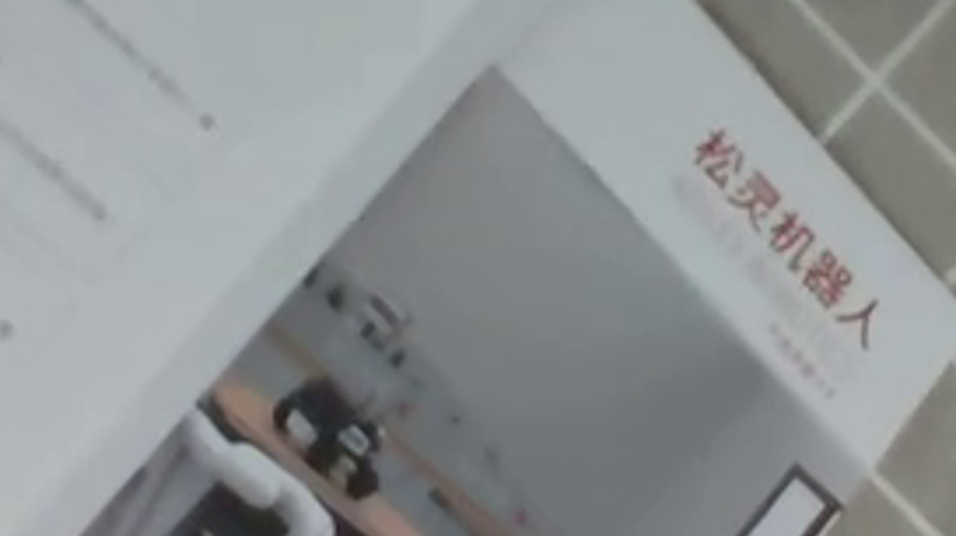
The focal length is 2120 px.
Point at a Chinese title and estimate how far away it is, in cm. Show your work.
Location: (786, 236)
Edge pixels: (703, 140), (871, 327)
Apparent size = √((871 − 703)² + (327 − 140)²) = 251 px
Physical size ≈ 6.3 cm
Depth = focal length × physical size / apparent size = 2120 × 6.3 / 251 = 53.2 cm
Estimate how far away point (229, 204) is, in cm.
45.5
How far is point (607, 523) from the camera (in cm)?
48.6
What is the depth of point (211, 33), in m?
0.457
